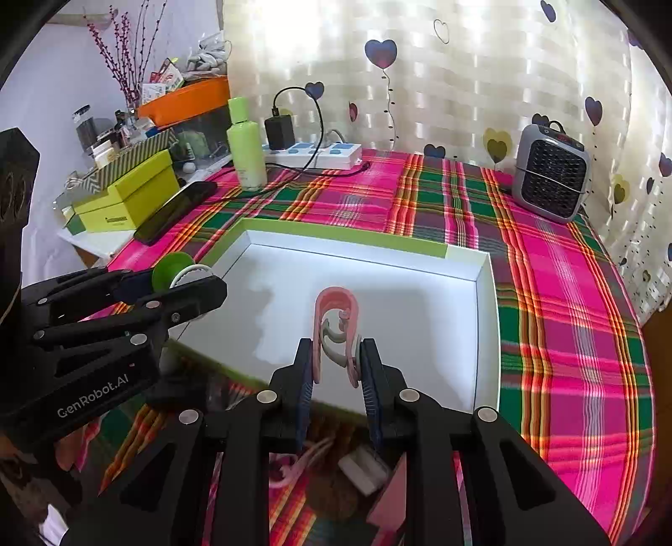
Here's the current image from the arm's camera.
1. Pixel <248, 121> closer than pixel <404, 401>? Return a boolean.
False
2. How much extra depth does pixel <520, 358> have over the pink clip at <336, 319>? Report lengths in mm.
About 29 mm.
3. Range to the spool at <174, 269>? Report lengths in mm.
Close to 133 mm.
